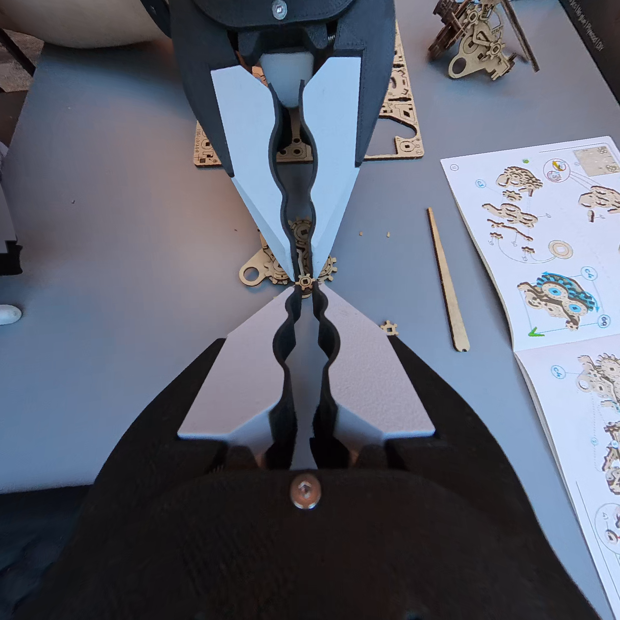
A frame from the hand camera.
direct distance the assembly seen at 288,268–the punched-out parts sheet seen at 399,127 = 17 cm
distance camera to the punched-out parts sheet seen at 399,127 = 21 cm
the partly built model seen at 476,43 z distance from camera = 21 cm
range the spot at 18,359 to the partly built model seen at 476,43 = 40 cm
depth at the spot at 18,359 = 16 cm
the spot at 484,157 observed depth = 21 cm
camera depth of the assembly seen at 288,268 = 15 cm
